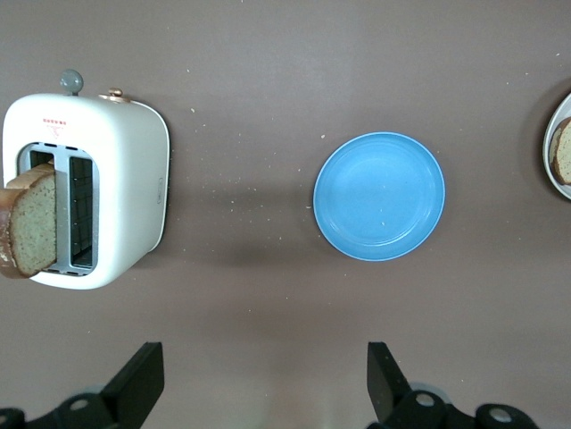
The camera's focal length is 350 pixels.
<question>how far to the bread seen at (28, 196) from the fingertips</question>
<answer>About 0.312 metres.</answer>
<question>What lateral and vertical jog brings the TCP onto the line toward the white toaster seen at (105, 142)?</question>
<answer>0.185 metres left and 0.125 metres up in the gripper's frame.</answer>
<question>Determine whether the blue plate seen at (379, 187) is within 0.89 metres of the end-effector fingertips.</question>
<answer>yep</answer>
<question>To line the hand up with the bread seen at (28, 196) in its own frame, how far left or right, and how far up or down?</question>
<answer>The sideways and vertical offset from the gripper's axis to the bread seen at (28, 196) is 0.246 metres left and 0.069 metres up.</answer>
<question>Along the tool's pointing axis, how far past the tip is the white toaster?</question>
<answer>I'd say 0.213 metres.</answer>
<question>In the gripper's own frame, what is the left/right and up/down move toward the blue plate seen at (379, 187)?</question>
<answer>Aligning the claw with the blue plate seen at (379, 187) in gripper coordinates takes 0.150 metres right and 0.077 metres up.</answer>
